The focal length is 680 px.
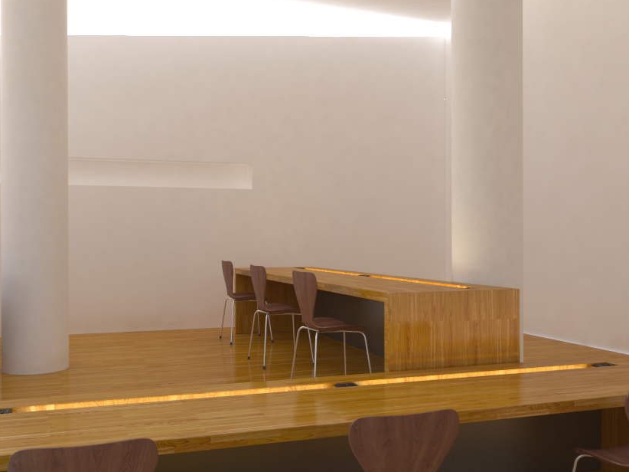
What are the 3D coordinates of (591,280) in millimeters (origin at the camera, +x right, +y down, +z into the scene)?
(2234, 356, 5540)

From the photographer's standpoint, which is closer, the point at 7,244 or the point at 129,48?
the point at 7,244

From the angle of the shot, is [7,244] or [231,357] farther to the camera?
[231,357]

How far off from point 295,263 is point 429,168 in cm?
187

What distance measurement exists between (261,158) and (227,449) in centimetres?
428

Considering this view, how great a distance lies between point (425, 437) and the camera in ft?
7.10

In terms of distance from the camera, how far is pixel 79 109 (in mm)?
6268

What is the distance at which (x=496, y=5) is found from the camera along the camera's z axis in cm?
405

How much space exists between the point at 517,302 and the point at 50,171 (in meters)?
3.03

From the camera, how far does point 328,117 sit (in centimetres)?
714

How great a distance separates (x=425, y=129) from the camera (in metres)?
7.53

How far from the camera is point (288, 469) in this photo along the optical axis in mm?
3069

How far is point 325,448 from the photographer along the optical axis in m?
3.13

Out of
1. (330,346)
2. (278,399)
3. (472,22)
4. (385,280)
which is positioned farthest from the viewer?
(330,346)

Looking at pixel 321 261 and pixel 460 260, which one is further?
pixel 321 261

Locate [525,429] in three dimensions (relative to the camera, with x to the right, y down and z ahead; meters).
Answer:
(1.08, 0.99, 3.51)

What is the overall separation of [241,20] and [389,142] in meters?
2.02

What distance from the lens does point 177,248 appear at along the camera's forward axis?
6.58 m

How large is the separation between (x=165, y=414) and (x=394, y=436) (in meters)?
0.86

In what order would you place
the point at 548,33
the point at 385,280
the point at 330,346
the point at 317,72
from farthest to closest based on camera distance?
the point at 317,72
the point at 548,33
the point at 330,346
the point at 385,280

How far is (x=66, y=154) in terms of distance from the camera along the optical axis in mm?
4573

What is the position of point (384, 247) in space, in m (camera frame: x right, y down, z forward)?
(0.76, 0.13, 7.35)

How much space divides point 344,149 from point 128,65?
7.66 ft
